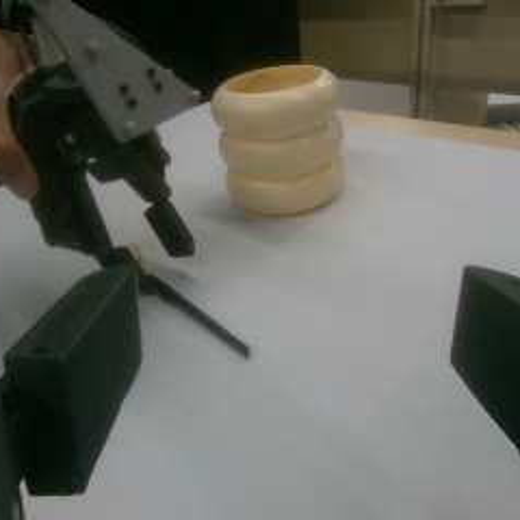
> Am I right that the cream holder is wider than 9.3 inches? True or false?
false
> what depth is the cream holder at
(Unit: inches) Tell me briefly.
In this image, the depth of the cream holder is roughly 13.1 inches.
